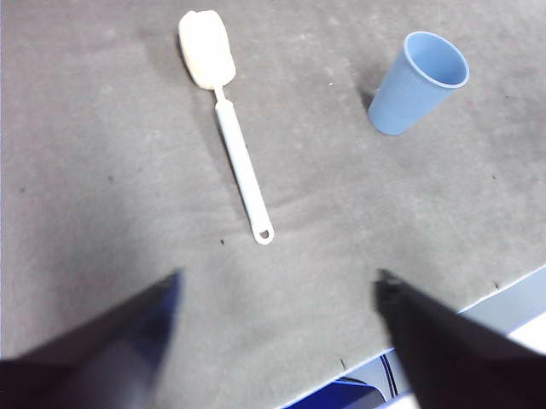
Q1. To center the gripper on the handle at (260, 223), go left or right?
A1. Left.

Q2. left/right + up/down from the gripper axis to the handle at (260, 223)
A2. Left by 1.9 centimeters, down by 8.0 centimeters.

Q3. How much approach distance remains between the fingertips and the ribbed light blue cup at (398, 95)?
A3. Roughly 34.3 centimeters.

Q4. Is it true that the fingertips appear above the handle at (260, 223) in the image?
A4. No.

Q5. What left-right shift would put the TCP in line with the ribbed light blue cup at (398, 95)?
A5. Right by 13.5 centimeters.

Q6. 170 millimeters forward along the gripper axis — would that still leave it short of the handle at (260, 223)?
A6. Yes.

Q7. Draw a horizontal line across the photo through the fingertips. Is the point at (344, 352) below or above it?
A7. Below.

